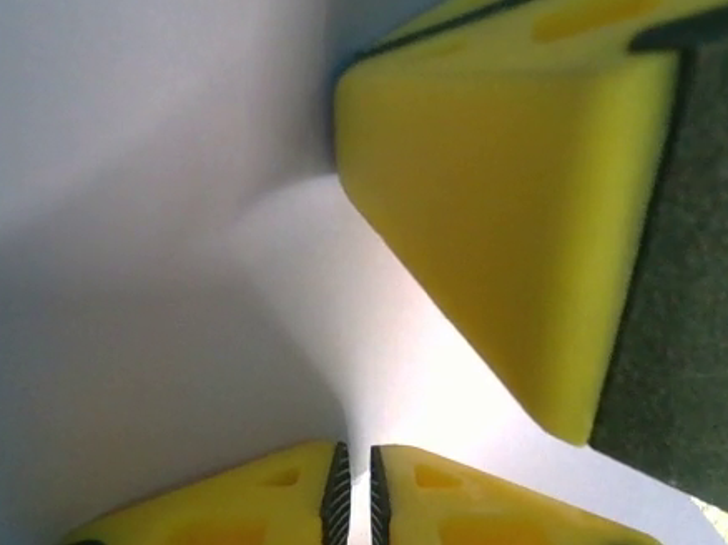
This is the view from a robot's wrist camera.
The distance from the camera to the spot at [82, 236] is 6.0 cm.
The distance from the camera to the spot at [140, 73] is 5.8 cm.
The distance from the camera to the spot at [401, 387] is 9.7 cm.
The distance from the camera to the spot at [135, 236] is 6.3 cm.
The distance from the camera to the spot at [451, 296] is 6.3 cm.
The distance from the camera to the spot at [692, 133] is 4.0 cm.
